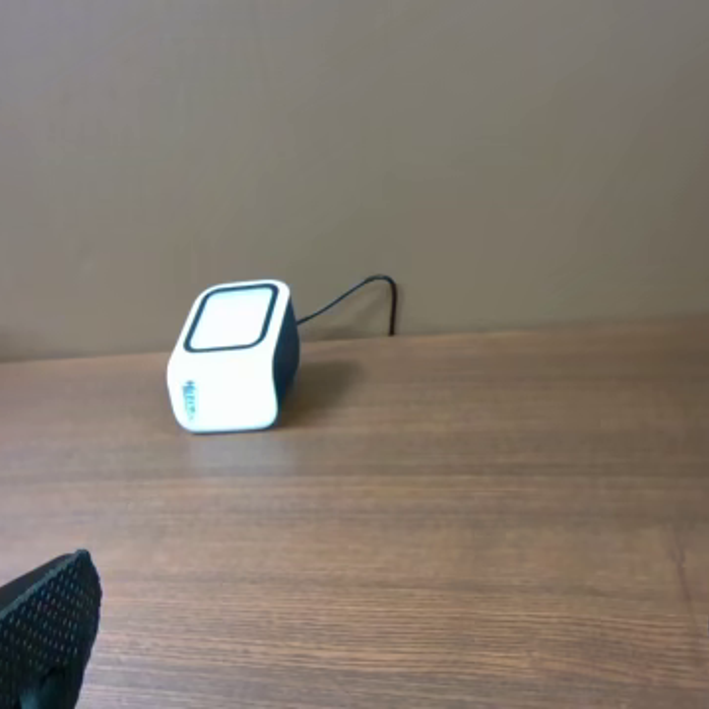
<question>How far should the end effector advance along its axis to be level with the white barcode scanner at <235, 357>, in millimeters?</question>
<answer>380 millimeters ahead.</answer>
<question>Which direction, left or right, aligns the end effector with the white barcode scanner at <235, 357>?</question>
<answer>Left.</answer>
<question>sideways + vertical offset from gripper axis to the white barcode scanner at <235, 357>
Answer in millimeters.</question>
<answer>Move 136 millimeters to the left and 140 millimeters down.</answer>
